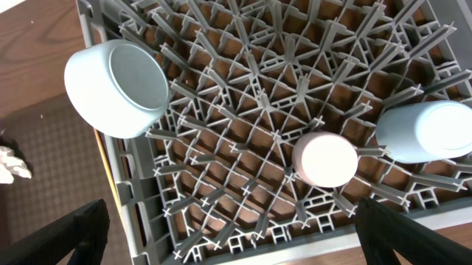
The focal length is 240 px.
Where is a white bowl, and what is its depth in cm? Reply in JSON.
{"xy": [116, 84], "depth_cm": 24.2}
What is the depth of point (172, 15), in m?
0.413
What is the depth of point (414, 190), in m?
0.316
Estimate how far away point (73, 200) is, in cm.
43.4
